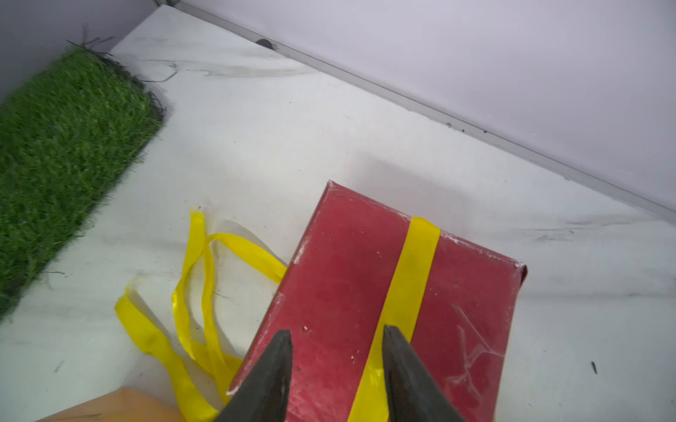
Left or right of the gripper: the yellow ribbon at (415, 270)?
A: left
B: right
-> B
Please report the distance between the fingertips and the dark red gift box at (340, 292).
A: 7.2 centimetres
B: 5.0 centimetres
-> B
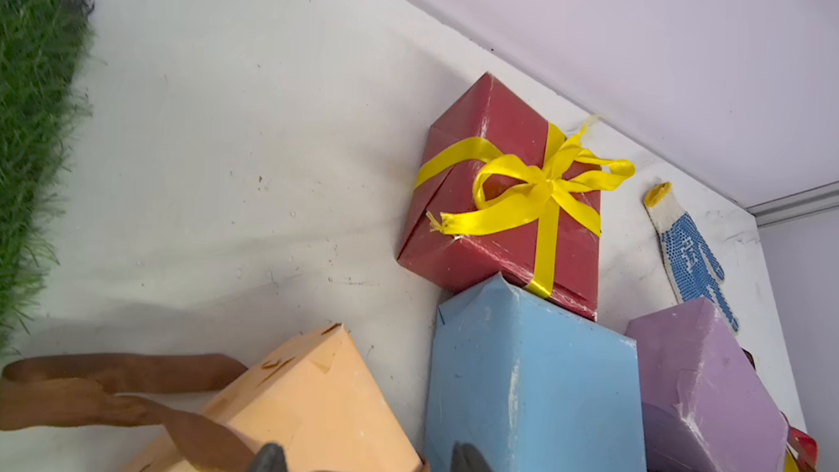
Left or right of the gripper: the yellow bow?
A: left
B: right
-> B
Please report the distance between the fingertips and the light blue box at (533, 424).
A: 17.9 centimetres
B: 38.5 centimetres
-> A
